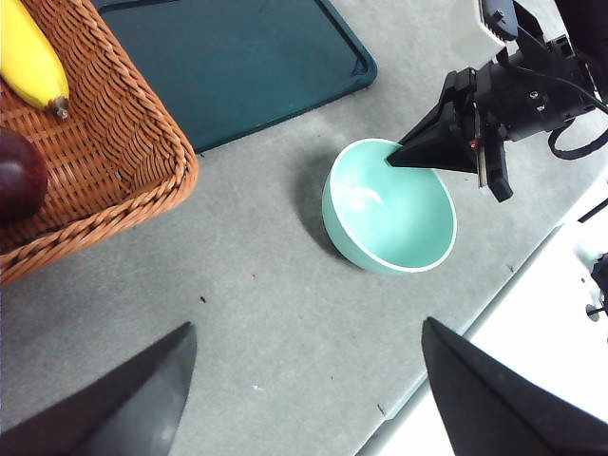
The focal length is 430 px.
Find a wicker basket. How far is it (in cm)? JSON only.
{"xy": [127, 143], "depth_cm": 30.2}
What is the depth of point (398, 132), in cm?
47.2
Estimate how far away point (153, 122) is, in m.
0.29
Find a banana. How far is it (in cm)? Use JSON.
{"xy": [28, 51], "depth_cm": 27.9}
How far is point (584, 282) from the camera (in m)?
0.49
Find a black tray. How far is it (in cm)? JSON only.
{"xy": [219, 57], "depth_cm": 40.4}
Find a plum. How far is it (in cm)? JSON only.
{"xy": [16, 177], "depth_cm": 23.6}
